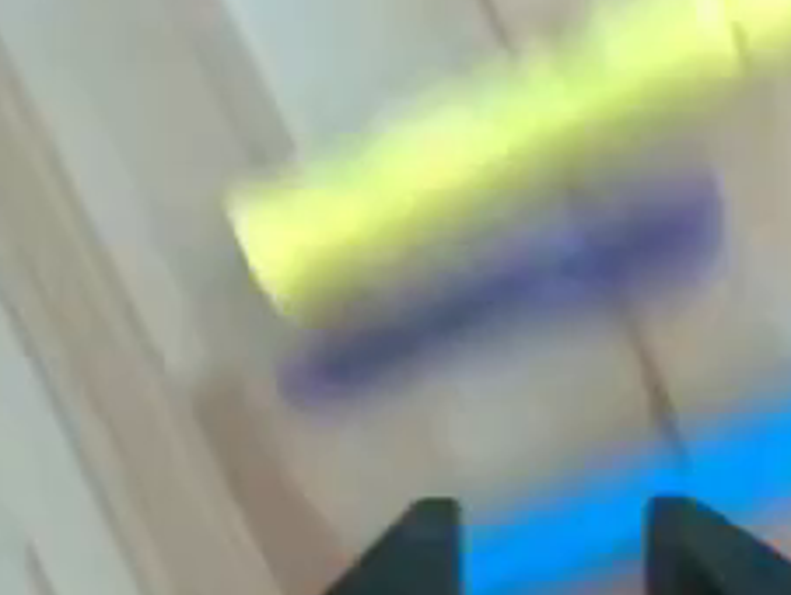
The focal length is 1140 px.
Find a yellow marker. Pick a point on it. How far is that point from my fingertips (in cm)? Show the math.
Where the fingertips would meet: pixel (576, 555), depth ≈ 10.9 cm
Yellow marker: pixel (558, 85), depth ≈ 20.5 cm
Forward = object depth - fingertip depth = 20.5 - 10.9 = 9.6 cm
Right of the fingertips ≈ 0.6 cm
Down from the fingertips ≈ -6.8 cm
Straight-line distance = √(forward² + right² + down²) = √(9.6² + 0.6² + (-6.8)²) = 11.8 cm
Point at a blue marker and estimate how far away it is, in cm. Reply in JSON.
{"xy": [747, 470], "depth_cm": 20.7}
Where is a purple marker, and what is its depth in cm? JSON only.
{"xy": [502, 288], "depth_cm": 21.9}
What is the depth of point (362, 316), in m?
0.224
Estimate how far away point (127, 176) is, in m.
0.229
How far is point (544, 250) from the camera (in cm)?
21.6
